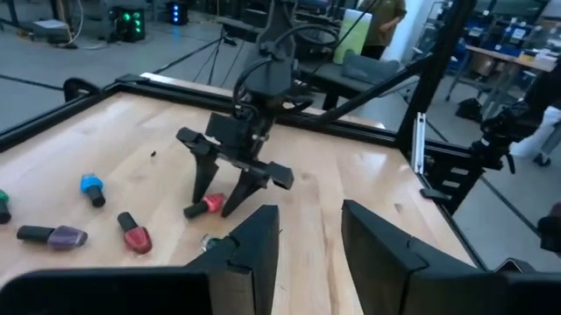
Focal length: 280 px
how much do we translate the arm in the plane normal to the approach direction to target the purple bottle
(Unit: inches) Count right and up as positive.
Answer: (-9.5, -4.9)
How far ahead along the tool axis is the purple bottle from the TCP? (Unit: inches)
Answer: 6.1
